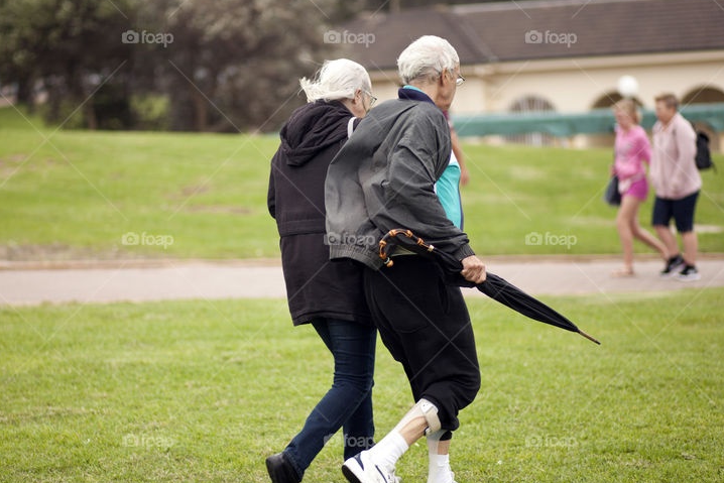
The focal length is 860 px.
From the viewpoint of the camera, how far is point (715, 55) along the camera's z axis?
109 ft

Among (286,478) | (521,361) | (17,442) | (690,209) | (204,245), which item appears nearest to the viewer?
(286,478)

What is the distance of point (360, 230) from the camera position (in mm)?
3754

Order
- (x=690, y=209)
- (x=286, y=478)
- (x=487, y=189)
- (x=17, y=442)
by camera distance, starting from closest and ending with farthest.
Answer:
(x=286, y=478) → (x=17, y=442) → (x=690, y=209) → (x=487, y=189)

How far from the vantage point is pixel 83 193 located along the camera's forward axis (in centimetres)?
1705

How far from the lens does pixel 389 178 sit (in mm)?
3645

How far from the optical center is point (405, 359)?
4.00 metres

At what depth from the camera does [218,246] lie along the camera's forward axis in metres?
13.8

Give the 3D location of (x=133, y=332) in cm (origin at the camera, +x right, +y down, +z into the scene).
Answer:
(-209, 83, 777)

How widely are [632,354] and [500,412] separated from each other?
1.96 meters

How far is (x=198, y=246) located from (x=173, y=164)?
623 centimetres

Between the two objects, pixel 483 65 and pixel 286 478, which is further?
pixel 483 65

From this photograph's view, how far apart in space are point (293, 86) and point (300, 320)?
3179 cm

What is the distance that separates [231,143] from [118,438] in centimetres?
1773

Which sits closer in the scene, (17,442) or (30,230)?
(17,442)

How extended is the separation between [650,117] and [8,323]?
22.3 meters

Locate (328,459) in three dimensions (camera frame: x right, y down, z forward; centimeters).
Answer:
(-19, 122, 478)

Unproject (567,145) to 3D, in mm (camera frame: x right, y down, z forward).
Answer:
(7086, -3307, 30060)

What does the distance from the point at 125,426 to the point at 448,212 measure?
99.0 inches

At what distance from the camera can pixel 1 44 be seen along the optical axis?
32.3 m

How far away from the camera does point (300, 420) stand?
5262 mm

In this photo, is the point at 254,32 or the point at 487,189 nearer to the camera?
the point at 487,189

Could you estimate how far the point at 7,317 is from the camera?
8.23 meters
